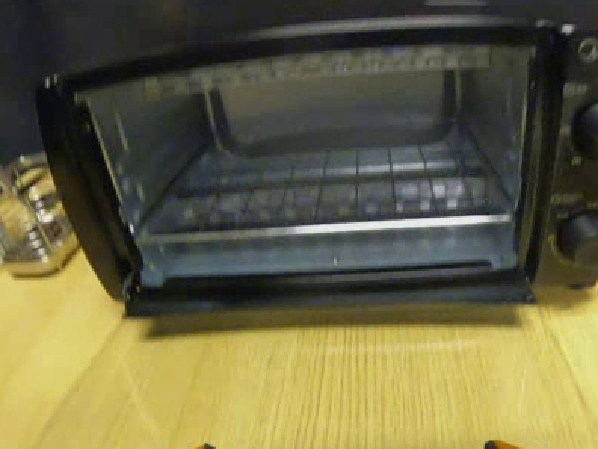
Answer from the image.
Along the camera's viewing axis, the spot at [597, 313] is 0.27 meters out.
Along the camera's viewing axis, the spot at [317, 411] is 0.25 meters out.
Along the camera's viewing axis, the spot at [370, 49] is 0.21 meters out.
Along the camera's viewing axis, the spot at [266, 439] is 0.23 meters out.
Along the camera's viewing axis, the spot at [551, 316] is 0.28 meters out.
